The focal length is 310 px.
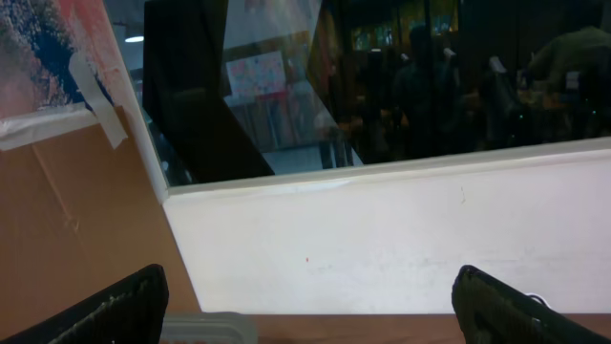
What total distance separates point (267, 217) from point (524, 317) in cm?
69.9

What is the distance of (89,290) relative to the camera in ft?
1.88

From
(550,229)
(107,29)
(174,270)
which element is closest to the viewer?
(550,229)

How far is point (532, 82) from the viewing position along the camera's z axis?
631mm

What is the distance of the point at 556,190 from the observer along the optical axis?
1.950 ft

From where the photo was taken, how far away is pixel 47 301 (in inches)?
19.78

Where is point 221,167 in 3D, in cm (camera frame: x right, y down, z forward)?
(-22.7, -1.3, 81.8)

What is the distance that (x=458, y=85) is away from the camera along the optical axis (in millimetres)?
658

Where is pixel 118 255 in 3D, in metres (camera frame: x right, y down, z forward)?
(-0.399, 0.175, 0.647)

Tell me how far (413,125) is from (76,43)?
2.381ft

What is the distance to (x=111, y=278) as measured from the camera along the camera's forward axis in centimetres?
62.3

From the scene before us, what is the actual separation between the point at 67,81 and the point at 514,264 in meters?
0.98

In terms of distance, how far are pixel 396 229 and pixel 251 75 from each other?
19.12 inches

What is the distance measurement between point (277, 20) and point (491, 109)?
50.3 centimetres

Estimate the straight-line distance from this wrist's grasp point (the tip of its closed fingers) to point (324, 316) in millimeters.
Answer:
775

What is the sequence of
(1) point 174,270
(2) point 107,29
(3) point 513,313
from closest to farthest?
(3) point 513,313 < (2) point 107,29 < (1) point 174,270

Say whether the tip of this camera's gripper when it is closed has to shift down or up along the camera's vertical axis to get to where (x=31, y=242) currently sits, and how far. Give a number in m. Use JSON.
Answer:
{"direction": "down", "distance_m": 0.078}

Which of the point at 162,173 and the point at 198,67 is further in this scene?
the point at 162,173

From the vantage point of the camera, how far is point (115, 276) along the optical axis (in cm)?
63.3

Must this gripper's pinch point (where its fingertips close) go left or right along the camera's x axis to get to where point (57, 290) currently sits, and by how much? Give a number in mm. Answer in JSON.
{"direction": "left", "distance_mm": 425}

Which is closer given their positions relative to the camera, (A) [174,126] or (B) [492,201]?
(B) [492,201]

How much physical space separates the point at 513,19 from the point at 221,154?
71.0 centimetres

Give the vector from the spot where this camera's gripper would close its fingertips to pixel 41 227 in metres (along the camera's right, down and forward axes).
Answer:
(-0.442, 0.058, 0.414)

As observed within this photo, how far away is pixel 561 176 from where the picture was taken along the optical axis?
0.58 m

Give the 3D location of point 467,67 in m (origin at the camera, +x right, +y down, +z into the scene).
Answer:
(0.333, -0.220, 0.645)

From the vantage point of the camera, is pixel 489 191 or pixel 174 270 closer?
pixel 489 191

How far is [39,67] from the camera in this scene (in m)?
0.55
